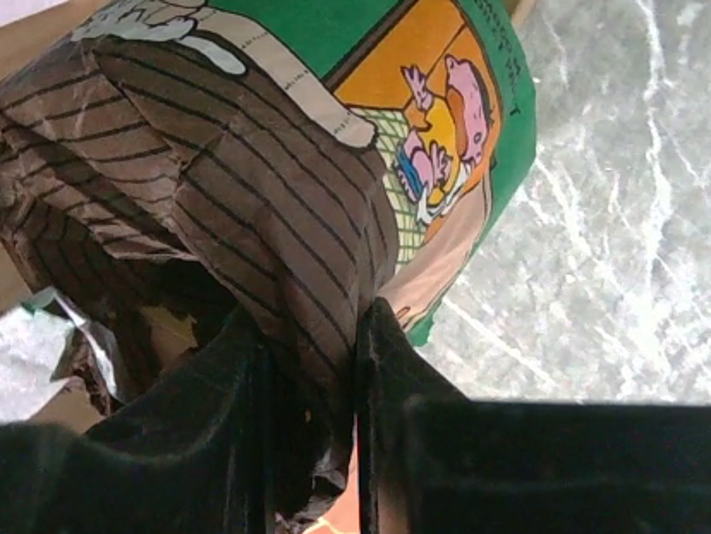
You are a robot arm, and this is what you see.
Question: Please tell me the depth of the surface at (167,411) as seen from the camera.
Answer: around 0.085 metres

Question: Distance of the brown-ended green roll located at (371,36) relative to the surface at (167,411)?
Answer: around 0.076 metres

Question: How far away does the brown-ended green roll located at (371,36) sit from the point where this was shot?
Answer: around 0.122 metres

Question: Where along the depth axis is the surface at (292,515), counting from the camera?
Answer: around 0.120 metres

Question: Is it the case that the surface at (35,188) lies farther from the camera than the surface at (596,117)? True or false?
Answer: false

Question: Are the camera and the surface at (313,21) separated by more than 0.08 metres? True or false?
Answer: true

Question: Depth of the surface at (392,395) from the viewer?
Answer: around 0.089 metres

Question: What's the distance between the surface at (596,117) and the surface at (313,21)?
Answer: around 0.176 metres

